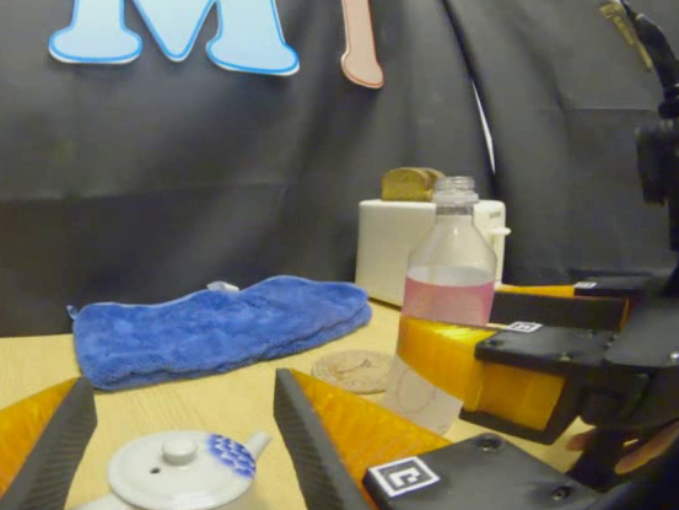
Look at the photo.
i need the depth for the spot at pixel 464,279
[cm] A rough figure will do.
23
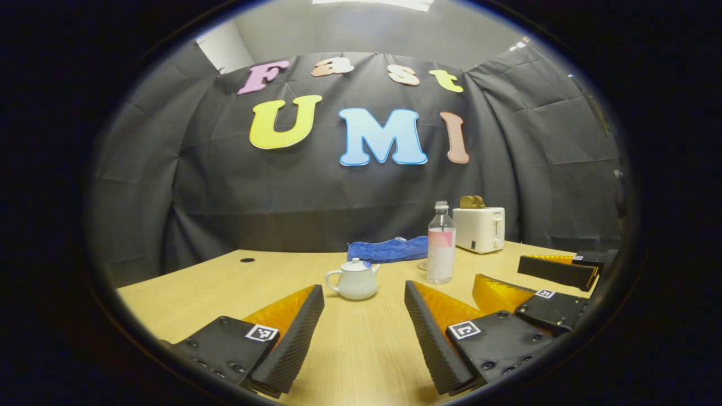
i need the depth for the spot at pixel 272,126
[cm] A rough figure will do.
66
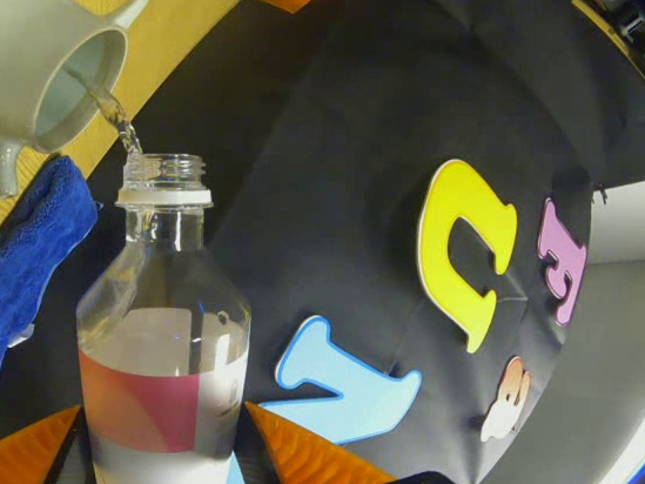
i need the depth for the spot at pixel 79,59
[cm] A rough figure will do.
11
